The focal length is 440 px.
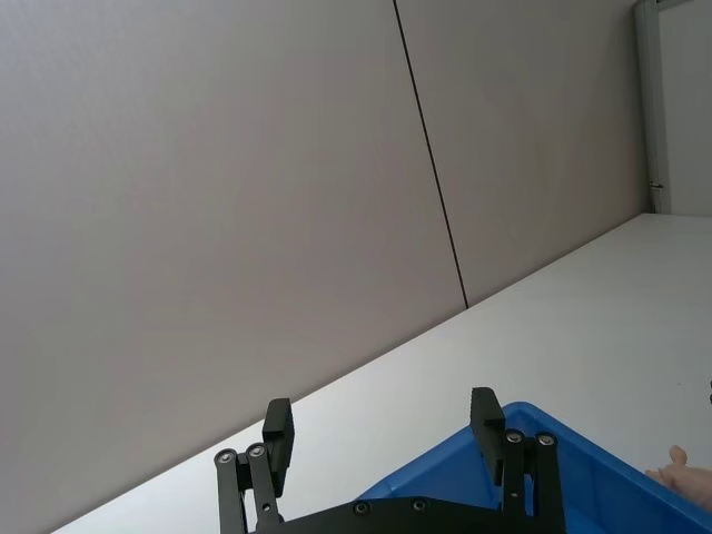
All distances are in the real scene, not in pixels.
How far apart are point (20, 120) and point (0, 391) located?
246 mm

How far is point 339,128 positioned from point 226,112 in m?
0.132

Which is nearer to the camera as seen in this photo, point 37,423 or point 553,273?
point 37,423

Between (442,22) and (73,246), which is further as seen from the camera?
(442,22)

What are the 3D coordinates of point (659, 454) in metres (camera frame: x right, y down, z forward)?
(0.236, 0.152, 0.340)

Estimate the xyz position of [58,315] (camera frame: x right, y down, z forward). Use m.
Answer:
(-0.284, 0.052, 0.412)

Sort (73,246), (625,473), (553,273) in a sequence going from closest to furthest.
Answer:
(625,473)
(73,246)
(553,273)

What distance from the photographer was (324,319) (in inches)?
21.56

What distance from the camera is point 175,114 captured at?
440mm

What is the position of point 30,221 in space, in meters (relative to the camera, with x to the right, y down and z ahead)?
(-0.297, -0.035, 0.393)

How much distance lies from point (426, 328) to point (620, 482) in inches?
14.65

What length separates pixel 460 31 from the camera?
0.575 metres

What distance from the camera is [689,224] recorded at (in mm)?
711

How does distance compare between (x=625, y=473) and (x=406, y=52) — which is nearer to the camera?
(x=625, y=473)

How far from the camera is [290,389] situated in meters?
0.540

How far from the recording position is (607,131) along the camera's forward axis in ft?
2.380

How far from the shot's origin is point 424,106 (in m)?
0.569

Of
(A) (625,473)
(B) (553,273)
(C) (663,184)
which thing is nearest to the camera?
(A) (625,473)

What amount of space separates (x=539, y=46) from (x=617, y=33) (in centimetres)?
17.6

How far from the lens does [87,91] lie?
40.4 cm

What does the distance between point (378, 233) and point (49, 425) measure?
15.99 inches

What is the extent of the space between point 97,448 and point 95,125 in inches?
12.72

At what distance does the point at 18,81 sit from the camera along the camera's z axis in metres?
0.381
